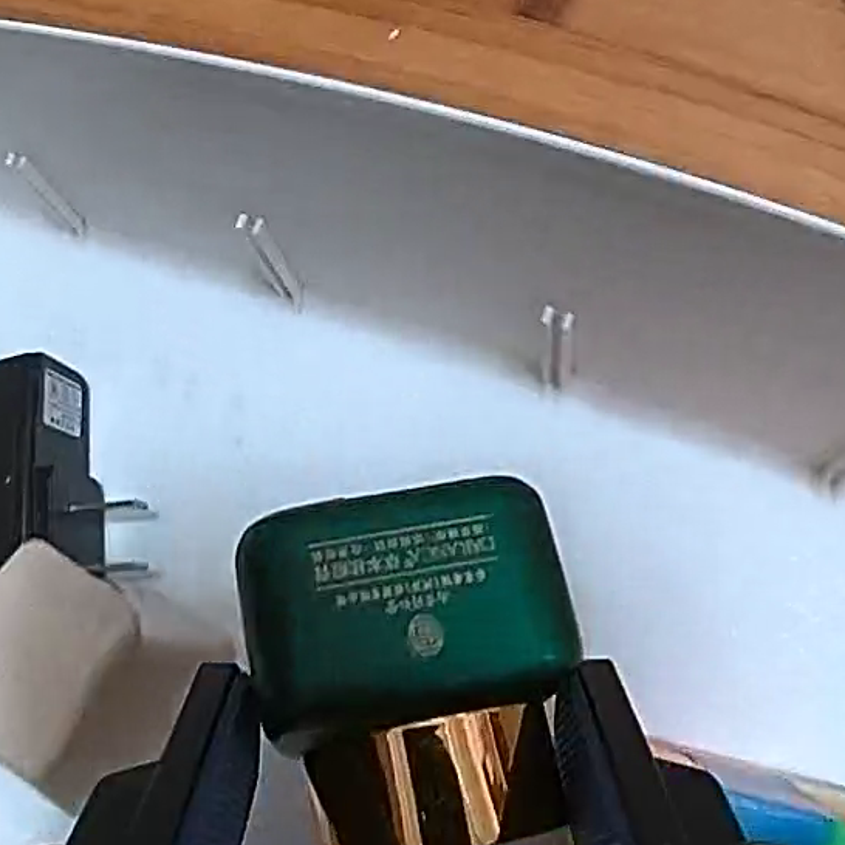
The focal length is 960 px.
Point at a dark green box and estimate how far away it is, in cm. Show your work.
Location: (424, 602)
Opposite edges: (246, 643), (563, 570)
Apparent size = √((563 - 246)² + (643 - 570)²) = 325 px
Actual size ≈ 3.8 cm
Distance = focal length · actual size / apparent size = 960 · 3.8 / 325 = 11.2 cm
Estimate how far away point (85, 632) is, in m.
0.132
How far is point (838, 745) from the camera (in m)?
0.161
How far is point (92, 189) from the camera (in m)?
0.180
